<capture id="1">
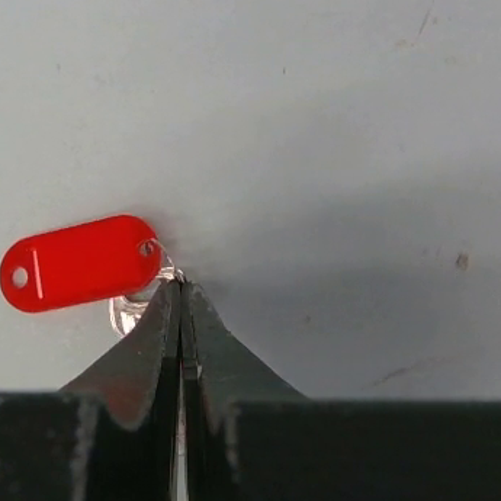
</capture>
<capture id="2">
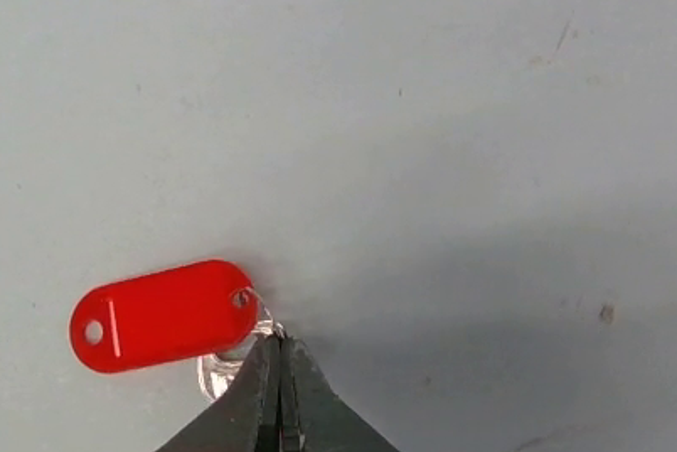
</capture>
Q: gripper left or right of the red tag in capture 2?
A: Right
